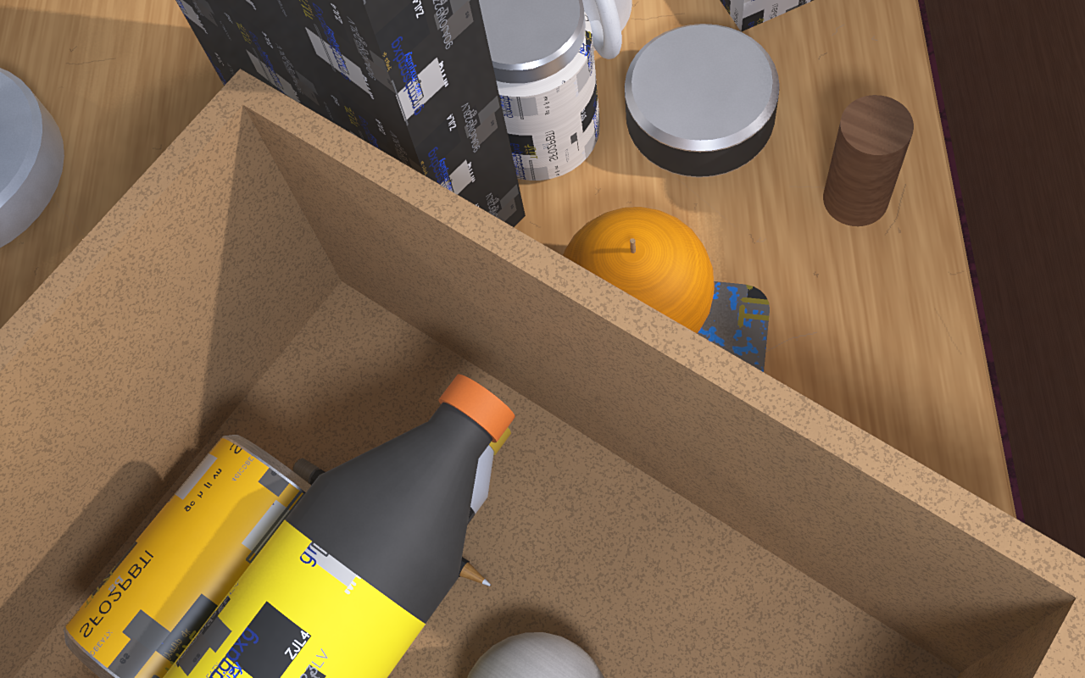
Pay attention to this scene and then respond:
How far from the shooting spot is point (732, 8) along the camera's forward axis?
0.696m

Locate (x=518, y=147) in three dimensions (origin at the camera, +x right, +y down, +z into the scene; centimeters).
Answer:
(-1.3, -10.3, 63.6)

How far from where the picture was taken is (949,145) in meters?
1.525

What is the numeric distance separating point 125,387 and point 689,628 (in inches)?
11.22

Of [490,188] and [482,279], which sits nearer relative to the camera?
[482,279]

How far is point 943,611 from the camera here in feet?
1.580

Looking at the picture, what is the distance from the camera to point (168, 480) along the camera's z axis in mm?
607

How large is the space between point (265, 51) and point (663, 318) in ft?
0.885

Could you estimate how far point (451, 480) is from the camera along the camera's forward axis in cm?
46.3

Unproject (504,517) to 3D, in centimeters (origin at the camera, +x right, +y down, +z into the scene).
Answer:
(-1.9, 8.9, 58.8)

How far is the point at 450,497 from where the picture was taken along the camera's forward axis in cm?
46.1

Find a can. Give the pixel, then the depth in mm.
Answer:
(184, 563), 481 mm

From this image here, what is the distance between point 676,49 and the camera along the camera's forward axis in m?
0.656

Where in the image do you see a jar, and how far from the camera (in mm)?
(544, 82), 590 mm

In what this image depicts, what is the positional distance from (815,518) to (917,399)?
14.4cm

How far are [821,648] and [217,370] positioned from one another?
12.76 inches

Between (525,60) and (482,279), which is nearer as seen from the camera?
(482,279)

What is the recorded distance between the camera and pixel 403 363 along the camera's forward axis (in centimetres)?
62.8

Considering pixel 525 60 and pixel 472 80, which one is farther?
pixel 525 60
